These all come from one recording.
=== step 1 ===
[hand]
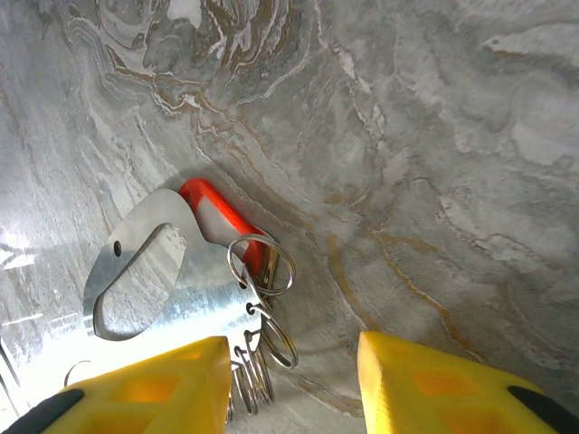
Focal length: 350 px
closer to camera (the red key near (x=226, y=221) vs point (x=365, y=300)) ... point (x=365, y=300)
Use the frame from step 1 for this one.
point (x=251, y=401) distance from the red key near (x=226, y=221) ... 6.6 cm
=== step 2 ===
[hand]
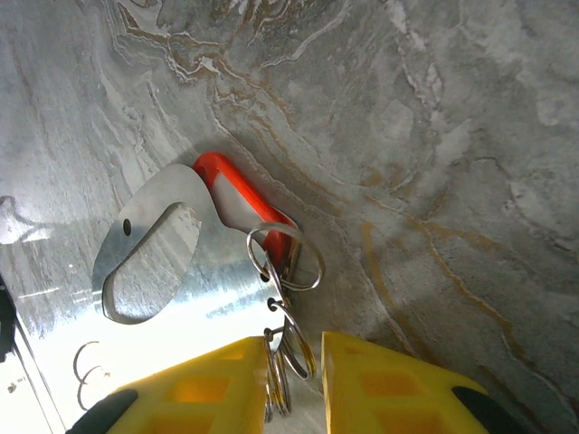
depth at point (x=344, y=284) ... 9.3 cm
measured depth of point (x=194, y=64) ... 12.3 cm
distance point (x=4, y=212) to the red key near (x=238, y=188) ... 29.8 cm
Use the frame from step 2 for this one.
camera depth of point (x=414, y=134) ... 7.8 cm
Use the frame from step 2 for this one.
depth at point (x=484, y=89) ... 6.9 cm
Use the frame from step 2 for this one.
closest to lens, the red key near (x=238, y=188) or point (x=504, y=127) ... point (x=504, y=127)
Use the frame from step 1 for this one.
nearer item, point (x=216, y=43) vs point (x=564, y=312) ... point (x=564, y=312)
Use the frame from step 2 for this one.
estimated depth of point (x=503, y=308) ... 7.0 cm
